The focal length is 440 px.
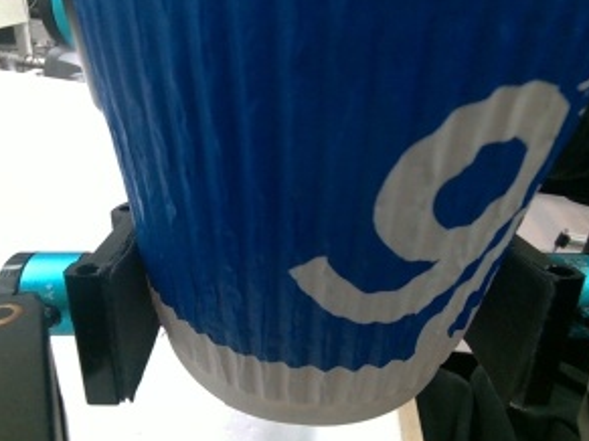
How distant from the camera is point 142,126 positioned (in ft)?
0.17

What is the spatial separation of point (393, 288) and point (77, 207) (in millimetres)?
278

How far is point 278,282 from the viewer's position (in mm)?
60

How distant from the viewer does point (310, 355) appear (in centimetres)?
6.8

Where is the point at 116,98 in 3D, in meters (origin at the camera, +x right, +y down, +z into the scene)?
(-0.025, -0.017, 0.061)

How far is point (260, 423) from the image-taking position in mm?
184

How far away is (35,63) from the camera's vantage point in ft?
7.03

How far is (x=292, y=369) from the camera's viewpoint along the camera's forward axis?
2.75 inches

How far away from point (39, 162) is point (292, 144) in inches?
13.33

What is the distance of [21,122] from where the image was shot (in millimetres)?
380

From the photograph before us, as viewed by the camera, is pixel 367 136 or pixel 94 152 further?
pixel 94 152

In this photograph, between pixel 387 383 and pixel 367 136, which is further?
pixel 387 383

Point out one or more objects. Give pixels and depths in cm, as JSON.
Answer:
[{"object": "cup", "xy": [288, 181], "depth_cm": 6.0}]

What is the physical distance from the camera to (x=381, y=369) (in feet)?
0.23

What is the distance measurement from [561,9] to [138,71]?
50 mm

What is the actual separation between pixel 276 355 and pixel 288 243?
2.2 cm

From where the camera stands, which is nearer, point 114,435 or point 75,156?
point 114,435

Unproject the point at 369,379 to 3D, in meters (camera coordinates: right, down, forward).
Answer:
(0.012, 0.026, 0.072)
